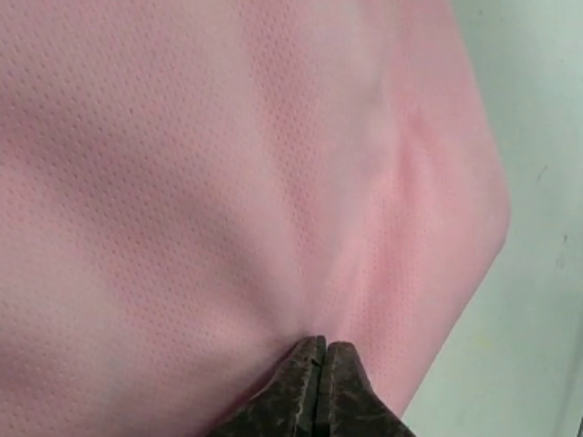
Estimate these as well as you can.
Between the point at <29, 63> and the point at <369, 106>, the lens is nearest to the point at <29, 63>.
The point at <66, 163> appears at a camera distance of 10.4 centimetres.
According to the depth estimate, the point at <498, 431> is 25.2 centimetres from the camera.
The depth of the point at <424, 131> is 19.7 centimetres.
